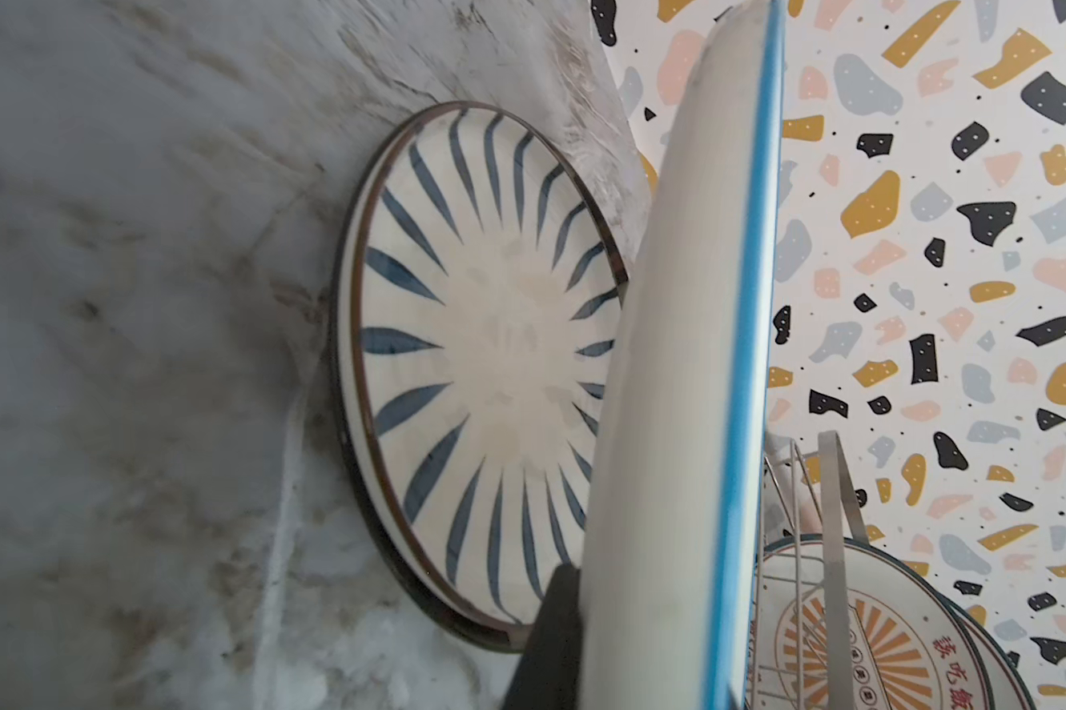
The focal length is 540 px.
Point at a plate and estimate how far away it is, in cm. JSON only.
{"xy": [480, 279], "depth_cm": 23.2}
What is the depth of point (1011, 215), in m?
0.46
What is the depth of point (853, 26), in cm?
44.1
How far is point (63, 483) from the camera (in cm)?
11.8
